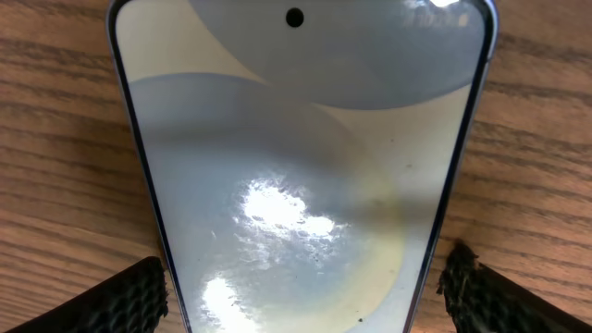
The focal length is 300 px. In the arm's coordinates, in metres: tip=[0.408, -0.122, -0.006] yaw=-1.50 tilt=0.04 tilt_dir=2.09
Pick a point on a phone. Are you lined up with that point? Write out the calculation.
Phone: at (301, 98)
Going straight down, the gripper lands at: (293, 273)
Gap right in the image ~ 0.001 m
Gap up in the image ~ 0.056 m
Image right, in the arm's axes = (cos(yaw), sin(yaw)) = (cos(-1.50), sin(-1.50)) = (0.071, -0.997)
Image up, in the arm's axes = (-sin(yaw), cos(yaw)) = (0.997, 0.071)
Move = gap right * image right + gap up * image up = 0.001 * (0.071, -0.997) + 0.056 * (0.997, 0.071) = (0.056, 0.003) m
Target = tip + move = (0.408, -0.122) + (0.056, 0.003) = (0.464, -0.119) m
Distance to move = sqrt(0.056**2 + 0.003**2) = 0.056 m
Lined up (within 0.02 m)? 0.056 >= 0.02, so no
